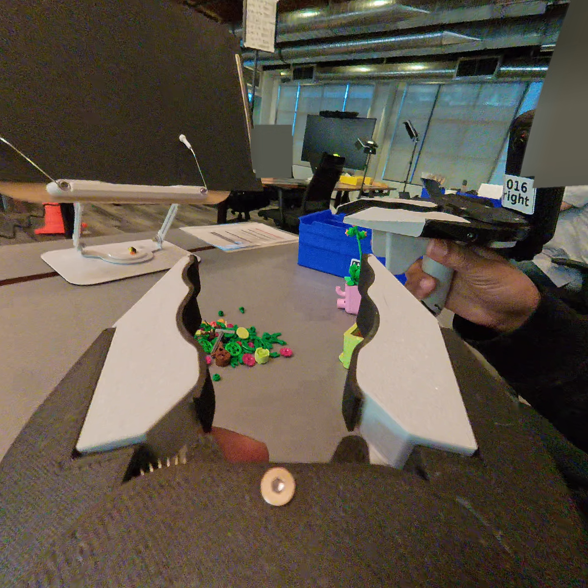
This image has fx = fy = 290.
Query: How far does the camera sit from the white stand @ x=76, y=268?
a: 45mm b: 448mm c: 97mm d: 209mm
Result: b
Query: Based on this photo, what's the distance between the spot at x=179, y=212 and the white stand @ x=76, y=268?
a: 4049mm b: 6831mm c: 2401mm d: 1423mm
Result: a
Query: What is the Euclidean distance between the spot at x=412, y=274 and the grey table @ x=31, y=336?
a: 103mm b: 162mm c: 255mm d: 402mm
Result: d
Query: At what distance from the camera does the pink pot @ x=348, y=297 appear?
a: 449mm b: 228mm
Result: a
Query: Find the distance between the spot at x=136, y=93 and the camera.
a: 409mm b: 267mm
Result: a
Query: What's the camera depth reading for the spot at x=412, y=274?
a: 556mm b: 296mm
Result: b
Query: What's the distance to the spot at x=65, y=278 from the camera position?
a: 275mm b: 410mm
Result: b
